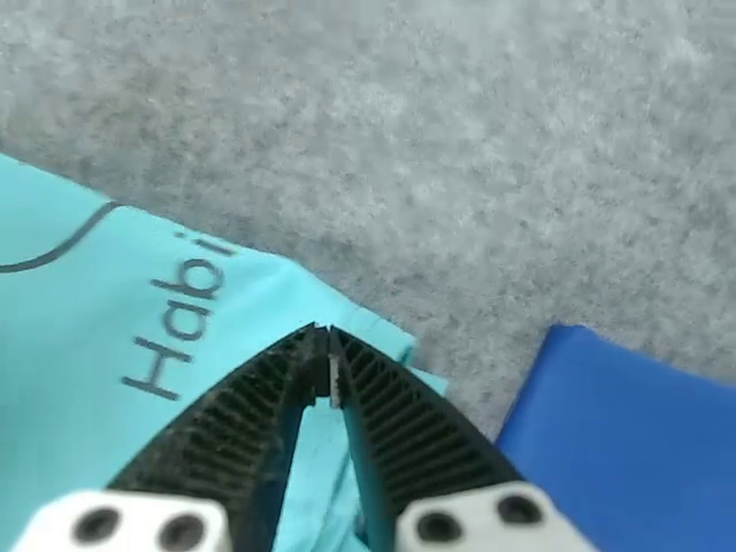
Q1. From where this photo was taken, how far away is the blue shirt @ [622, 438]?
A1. I'd say 17.4 cm.

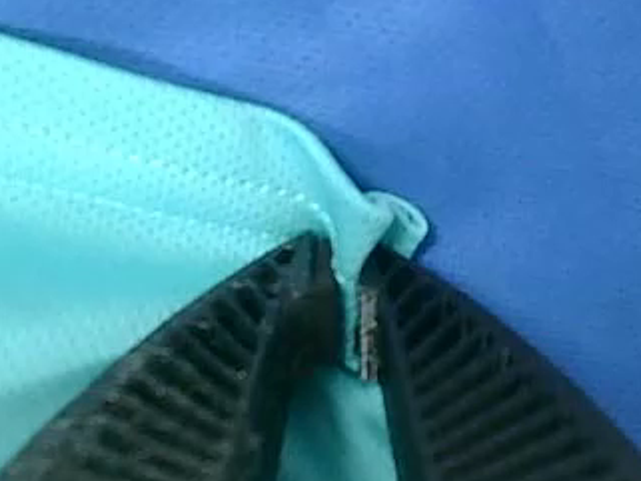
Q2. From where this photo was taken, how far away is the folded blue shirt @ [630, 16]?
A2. I'd say 11.4 cm.

